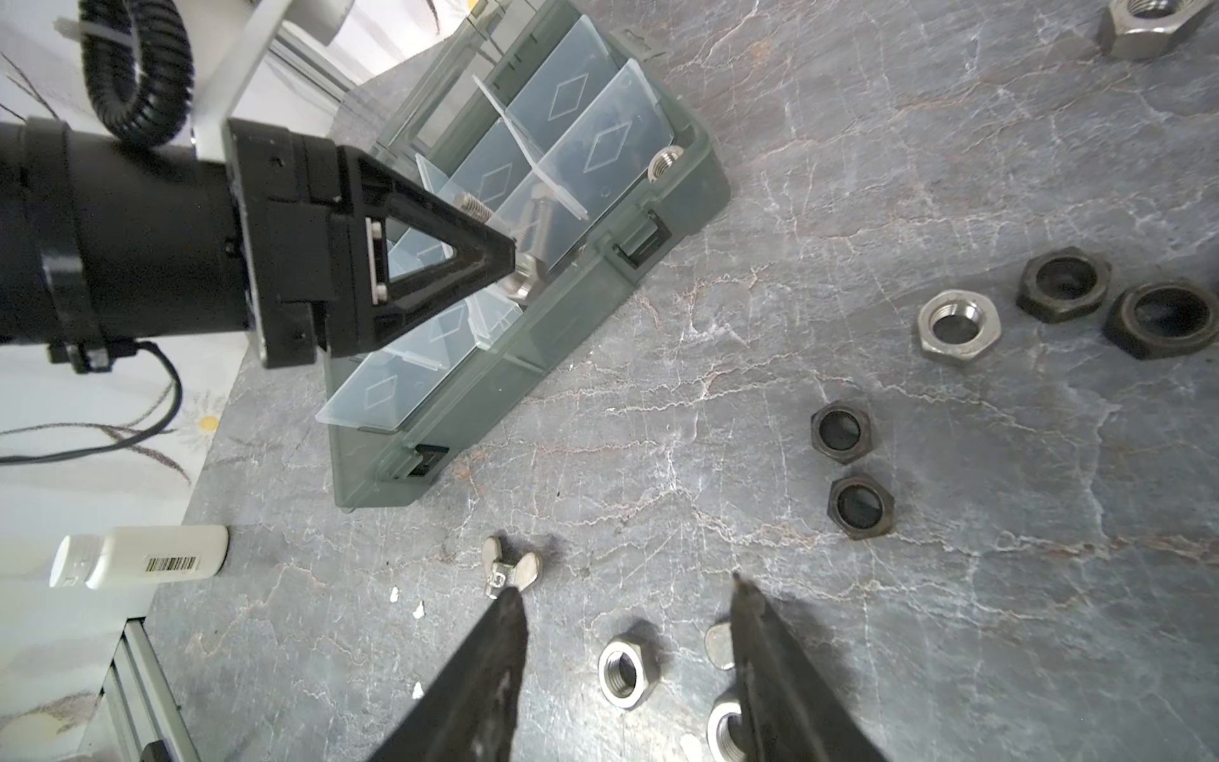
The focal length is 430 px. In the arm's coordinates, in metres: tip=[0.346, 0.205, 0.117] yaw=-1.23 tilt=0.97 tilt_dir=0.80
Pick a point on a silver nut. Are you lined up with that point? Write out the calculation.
Silver nut: at (959, 319)
Going straight down, the gripper lands at: (760, 577)
Error right in the image: about 0.085 m
Error up in the image: about 0.084 m
Image right, in the arm's axes = (cos(yaw), sin(yaw)) = (cos(-1.23), sin(-1.23)) = (0.334, -0.942)
Image up, in the arm's axes = (-sin(yaw), cos(yaw)) = (0.942, 0.334)
Move = error right * image right + error up * image up = 0.085 * (0.334, -0.942) + 0.084 * (0.942, 0.334) = (0.108, -0.052) m
New position = tip + move = (0.346, 0.205) + (0.108, -0.052) = (0.454, 0.153) m
Distance to move = sqrt(0.108^2 + (-0.052)^2) = 0.120 m
Lined up (within 0.02 m)? 0.120 >= 0.02, so no
